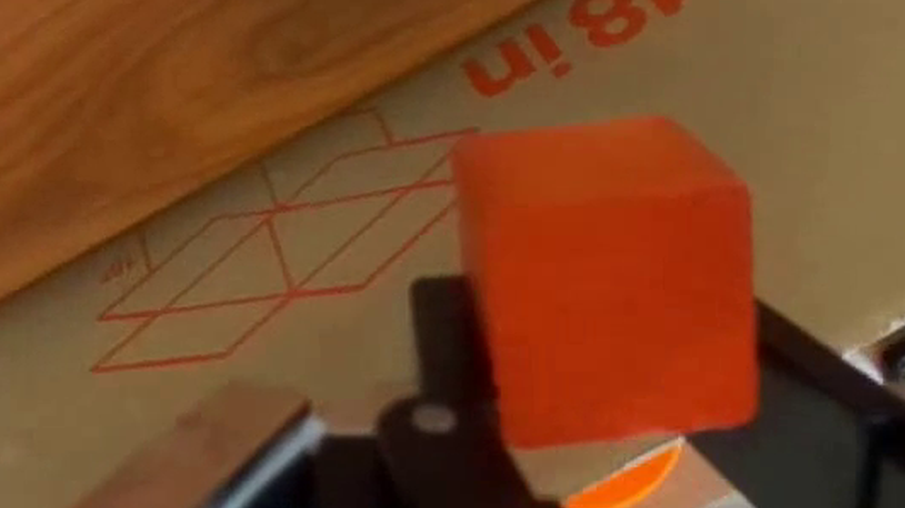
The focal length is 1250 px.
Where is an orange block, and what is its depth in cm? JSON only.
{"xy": [607, 249], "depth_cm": 13.9}
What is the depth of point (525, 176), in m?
0.147
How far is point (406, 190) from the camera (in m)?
0.422
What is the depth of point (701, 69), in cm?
40.1
